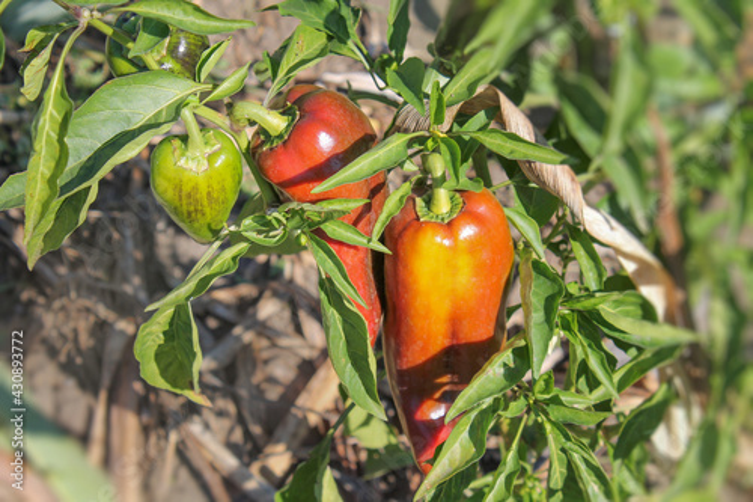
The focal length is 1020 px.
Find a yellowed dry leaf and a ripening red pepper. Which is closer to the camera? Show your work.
Yellowed dry leaf: pixel (567, 195), depth ~ 45.9 cm
Ripening red pepper: pixel (442, 308), depth ~ 51.0 cm
Compare the depths: 45.9 < 51.0
Answer: yellowed dry leaf
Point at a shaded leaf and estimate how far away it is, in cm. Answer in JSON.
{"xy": [48, 154], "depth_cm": 44.1}
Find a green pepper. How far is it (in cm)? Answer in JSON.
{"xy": [198, 181], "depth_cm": 48.0}
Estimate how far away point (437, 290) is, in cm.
50.4
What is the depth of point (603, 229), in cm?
45.9
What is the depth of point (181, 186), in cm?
48.2
